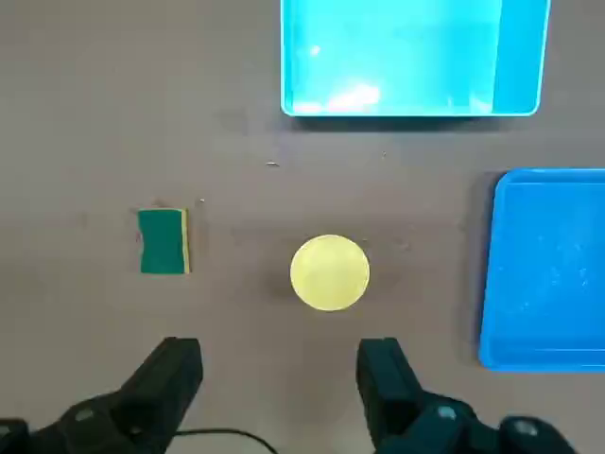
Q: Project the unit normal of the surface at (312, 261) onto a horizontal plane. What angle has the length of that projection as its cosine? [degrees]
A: 89 deg
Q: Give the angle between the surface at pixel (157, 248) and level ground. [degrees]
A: 0 deg
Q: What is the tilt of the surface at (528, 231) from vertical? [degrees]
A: 90 deg
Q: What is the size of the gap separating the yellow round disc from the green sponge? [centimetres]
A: 16.7 cm
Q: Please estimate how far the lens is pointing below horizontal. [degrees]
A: 79 deg
